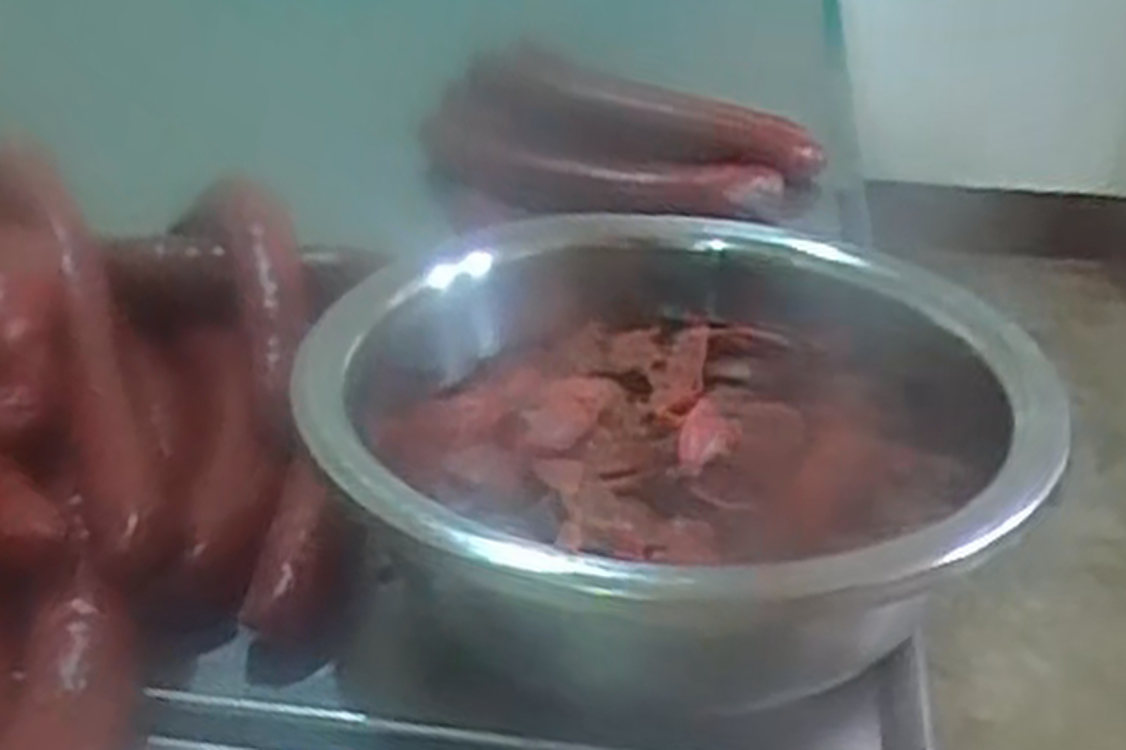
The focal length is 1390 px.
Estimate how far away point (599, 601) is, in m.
0.517
